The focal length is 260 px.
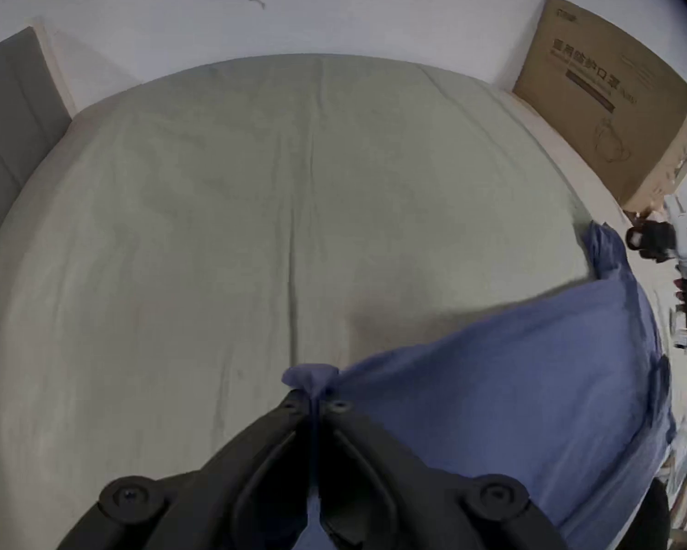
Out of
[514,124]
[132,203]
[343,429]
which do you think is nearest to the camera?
[343,429]

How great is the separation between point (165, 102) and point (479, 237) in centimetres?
58.0

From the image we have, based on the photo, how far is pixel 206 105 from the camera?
345 millimetres

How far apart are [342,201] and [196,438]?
237 millimetres

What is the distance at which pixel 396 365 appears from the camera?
180mm

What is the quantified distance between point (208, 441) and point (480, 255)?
0.928 feet

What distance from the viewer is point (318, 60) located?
0.506 m

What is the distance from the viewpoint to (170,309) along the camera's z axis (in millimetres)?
174

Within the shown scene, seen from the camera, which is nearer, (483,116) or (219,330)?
(219,330)

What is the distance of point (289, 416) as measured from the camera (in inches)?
3.24

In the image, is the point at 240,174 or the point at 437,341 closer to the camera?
the point at 437,341

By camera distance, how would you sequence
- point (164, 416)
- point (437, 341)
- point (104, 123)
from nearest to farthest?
point (164, 416)
point (437, 341)
point (104, 123)

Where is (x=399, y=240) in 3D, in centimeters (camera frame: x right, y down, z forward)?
(5.1, -3.2, 23.6)

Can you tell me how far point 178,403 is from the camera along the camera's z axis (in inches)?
5.61

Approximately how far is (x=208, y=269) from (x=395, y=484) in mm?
201

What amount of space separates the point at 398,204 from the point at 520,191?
22.0cm

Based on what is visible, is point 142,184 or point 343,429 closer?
point 343,429

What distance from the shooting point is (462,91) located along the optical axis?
1.722 feet

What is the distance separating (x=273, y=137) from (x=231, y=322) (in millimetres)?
244

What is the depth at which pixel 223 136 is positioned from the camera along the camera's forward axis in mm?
293

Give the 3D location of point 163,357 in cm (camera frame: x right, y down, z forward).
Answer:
(-13.2, 6.1, 15.6)

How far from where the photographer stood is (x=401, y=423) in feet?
0.534

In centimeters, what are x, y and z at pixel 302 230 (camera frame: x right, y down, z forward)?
(-3.6, -4.0, 22.7)
